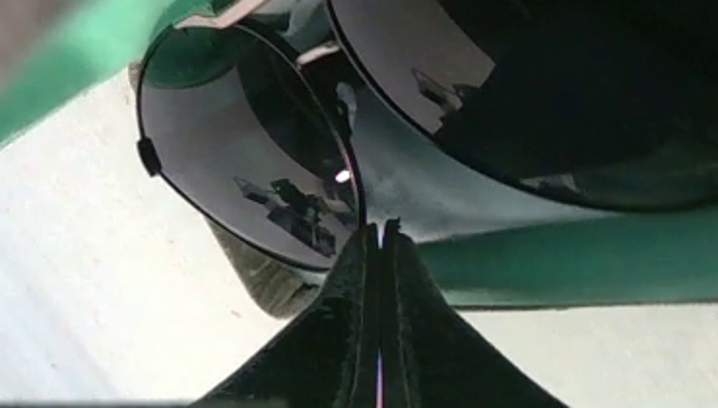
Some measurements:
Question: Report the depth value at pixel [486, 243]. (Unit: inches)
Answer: Pixel [486, 243] sits about 5.8 inches away.

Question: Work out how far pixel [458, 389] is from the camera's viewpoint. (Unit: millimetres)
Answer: 80 millimetres, roughly.

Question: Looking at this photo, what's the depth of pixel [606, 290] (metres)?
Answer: Maybe 0.126 metres.

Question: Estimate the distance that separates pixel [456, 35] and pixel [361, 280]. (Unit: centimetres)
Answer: That's roughly 3.6 centimetres.

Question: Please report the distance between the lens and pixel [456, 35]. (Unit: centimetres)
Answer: The camera is 10.7 centimetres from pixel [456, 35].

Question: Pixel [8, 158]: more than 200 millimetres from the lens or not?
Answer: yes

